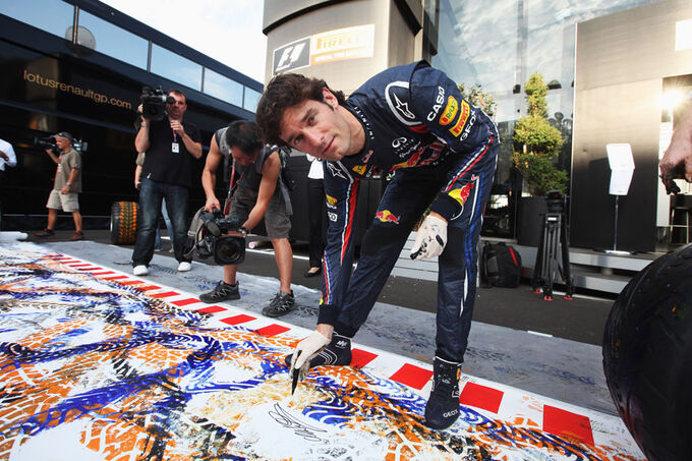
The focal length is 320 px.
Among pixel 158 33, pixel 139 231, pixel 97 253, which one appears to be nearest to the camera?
pixel 139 231

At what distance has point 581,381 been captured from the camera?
4.11ft

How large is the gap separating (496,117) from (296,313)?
530cm

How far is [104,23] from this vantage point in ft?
21.6

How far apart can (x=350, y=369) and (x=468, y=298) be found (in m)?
0.54

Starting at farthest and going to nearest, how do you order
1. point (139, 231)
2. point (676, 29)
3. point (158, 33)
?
point (158, 33) → point (676, 29) → point (139, 231)

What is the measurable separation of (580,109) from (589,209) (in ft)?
4.99

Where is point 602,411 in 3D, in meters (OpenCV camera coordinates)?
(0.84, 0.59, 1.04)

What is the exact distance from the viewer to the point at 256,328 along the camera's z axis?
5.35 feet

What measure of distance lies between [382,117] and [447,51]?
620 cm

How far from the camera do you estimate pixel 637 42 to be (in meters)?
4.35

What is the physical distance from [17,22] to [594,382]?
8910mm

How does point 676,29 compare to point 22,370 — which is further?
point 676,29

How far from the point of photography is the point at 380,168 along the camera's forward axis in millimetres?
1161

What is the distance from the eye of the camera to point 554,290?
127 inches

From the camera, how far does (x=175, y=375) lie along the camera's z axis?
1105 mm

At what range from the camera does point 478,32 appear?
5.73 metres

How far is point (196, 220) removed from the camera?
6.23ft

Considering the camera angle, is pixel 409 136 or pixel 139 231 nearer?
pixel 409 136

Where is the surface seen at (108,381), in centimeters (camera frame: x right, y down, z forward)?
(-77, 49, 104)

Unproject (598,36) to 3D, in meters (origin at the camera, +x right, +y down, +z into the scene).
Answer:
(3.65, -2.81, 4.60)

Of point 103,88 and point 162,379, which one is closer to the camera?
point 162,379

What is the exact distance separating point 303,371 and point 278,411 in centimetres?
14
